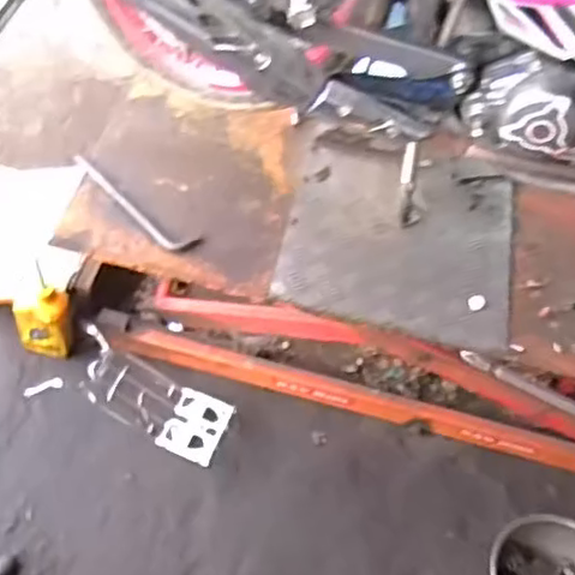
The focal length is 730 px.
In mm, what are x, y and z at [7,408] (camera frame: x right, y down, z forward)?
(-574, 249, 1435)

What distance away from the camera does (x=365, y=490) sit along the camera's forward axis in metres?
1.482

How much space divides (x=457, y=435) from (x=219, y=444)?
0.511 meters

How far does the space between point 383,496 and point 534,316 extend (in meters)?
0.470

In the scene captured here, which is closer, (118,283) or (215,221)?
(215,221)

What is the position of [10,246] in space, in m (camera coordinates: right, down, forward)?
(-0.647, -0.096, 1.649)

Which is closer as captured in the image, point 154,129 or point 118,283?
point 154,129

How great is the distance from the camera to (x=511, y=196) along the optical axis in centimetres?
147.2

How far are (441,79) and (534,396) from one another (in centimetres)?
76.7

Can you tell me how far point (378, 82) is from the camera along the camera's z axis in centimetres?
119.8

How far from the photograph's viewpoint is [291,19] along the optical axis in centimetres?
106.0

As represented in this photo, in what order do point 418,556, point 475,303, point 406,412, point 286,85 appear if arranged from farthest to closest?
point 406,412 > point 418,556 > point 475,303 > point 286,85

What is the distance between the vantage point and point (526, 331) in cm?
128.8

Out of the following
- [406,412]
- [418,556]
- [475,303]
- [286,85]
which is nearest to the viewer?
[286,85]

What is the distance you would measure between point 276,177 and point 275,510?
64.5 centimetres

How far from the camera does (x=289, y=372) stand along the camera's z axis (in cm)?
156.5

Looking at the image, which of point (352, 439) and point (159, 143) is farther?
point (352, 439)

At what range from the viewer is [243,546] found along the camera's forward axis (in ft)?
4.508

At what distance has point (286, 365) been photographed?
62.27 inches

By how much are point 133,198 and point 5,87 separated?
3.345 feet

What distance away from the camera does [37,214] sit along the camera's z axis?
1.700 m

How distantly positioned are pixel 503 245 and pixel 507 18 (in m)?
0.452

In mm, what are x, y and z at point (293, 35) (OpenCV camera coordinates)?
(5, -372, 1114)
